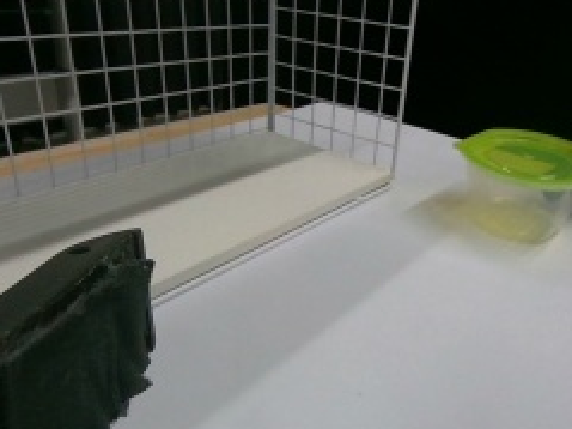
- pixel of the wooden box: Wooden box not found
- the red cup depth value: Not visible
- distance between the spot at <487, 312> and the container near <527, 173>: 13 cm
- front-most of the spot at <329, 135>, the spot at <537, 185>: The spot at <537, 185>
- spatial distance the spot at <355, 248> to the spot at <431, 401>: 15 cm
